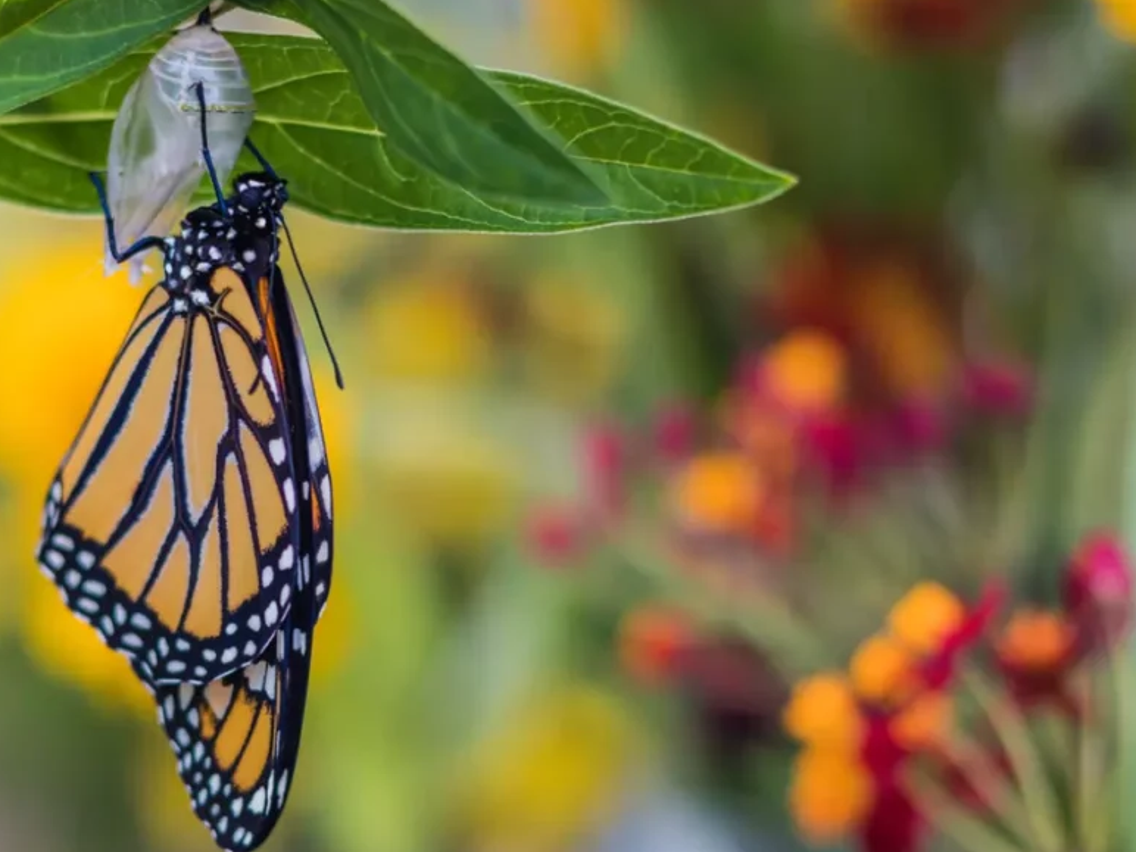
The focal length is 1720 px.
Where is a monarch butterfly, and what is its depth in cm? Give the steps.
Location: (208, 508)
Endpoints: (214, 181), (219, 845)
Span in the image = sqrt((219 - 214)^2 + (845 - 181)^2) = 664 px
Real span: about 7.0 cm
Depth = focal length * real span / span in the image = 1720 * 7.0 / 664 = 18.1 cm
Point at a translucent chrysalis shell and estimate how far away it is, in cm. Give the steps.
Location: (172, 134)
Endpoints: (109, 272), (221, 37)
Span in the image = sqrt((221 - 109)^2 + (272 - 37)^2) = 260 px
Real span: about 2.2 cm
Depth = focal length * real span / span in the image = 1720 * 2.2 / 260 = 14.6 cm
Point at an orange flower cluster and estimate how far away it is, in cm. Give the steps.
Location: (921, 707)
Endpoints: (795, 820), (1123, 555)
Span in the image = sqrt((1123 - 795)^2 + (820 - 555)^2) = 422 px
Real span: about 5.6 cm
Depth = focal length * real span / span in the image = 1720 * 5.6 / 422 = 22.8 cm
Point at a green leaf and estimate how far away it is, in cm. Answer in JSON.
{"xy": [346, 155], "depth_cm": 14.9}
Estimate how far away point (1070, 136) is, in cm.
33.3
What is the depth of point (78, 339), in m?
0.278
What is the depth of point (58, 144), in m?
0.157
